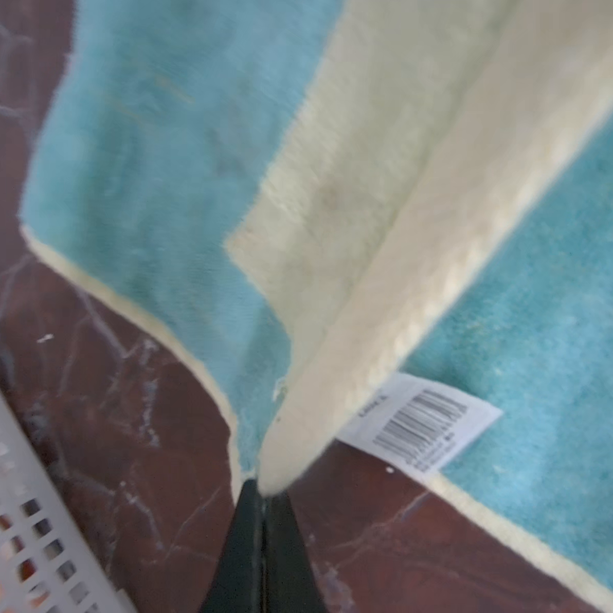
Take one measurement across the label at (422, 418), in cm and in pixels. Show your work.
Physical size ≈ 2.8 cm
Endpoints: (396, 467), (441, 383)
Apparent size = √((441 - 396)² + (467 - 383)²) = 95 px
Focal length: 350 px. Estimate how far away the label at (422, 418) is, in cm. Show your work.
Distance = focal length × physical size / apparent size = 350 × 2.8 / 95 = 10.3 cm
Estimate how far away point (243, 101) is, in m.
0.106
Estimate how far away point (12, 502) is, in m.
0.157
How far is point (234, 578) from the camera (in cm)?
6.2
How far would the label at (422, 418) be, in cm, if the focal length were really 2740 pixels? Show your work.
Distance = focal length × physical size / apparent size = 2740 × 2.8 / 95 = 80.8 cm
